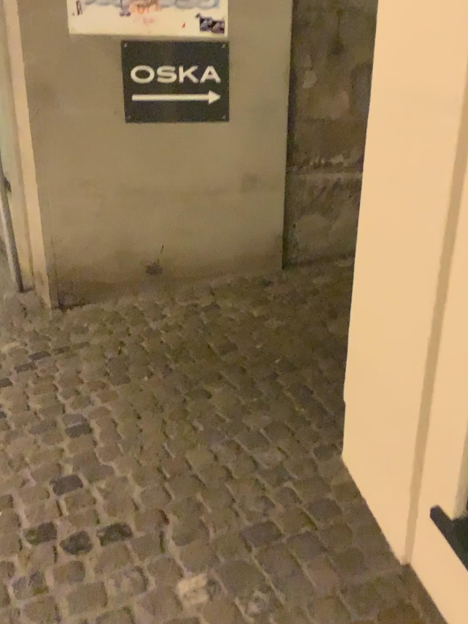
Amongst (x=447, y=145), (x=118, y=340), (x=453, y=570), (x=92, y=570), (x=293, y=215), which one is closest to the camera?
(x=447, y=145)

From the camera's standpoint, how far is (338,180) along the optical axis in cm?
404

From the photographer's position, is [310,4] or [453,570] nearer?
[453,570]

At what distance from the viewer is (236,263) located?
402 cm

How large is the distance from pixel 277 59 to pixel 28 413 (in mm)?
2271

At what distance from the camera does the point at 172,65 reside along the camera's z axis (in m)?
3.52

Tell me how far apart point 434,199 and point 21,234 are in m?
3.13

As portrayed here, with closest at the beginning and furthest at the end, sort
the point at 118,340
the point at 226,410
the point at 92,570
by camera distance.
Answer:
the point at 92,570 → the point at 226,410 → the point at 118,340

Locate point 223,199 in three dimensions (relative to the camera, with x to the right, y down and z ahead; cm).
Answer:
(-6, -64, 386)

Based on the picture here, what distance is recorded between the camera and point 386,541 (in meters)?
1.88

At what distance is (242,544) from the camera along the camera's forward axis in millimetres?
1906

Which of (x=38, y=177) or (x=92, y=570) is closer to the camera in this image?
(x=92, y=570)

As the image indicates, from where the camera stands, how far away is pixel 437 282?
1503 millimetres

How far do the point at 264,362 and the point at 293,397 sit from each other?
0.35 metres

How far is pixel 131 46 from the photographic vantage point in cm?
344

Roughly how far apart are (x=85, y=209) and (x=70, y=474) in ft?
6.00

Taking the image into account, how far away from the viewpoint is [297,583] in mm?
1761

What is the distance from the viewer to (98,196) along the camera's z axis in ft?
12.1

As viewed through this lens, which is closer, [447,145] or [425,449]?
[447,145]

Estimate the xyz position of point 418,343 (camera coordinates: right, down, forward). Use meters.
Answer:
(0.44, 0.08, 1.61)

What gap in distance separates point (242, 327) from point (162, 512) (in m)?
1.44

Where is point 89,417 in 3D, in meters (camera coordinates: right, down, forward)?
(-0.56, 0.41, 2.63)

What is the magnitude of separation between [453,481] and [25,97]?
3.03 meters
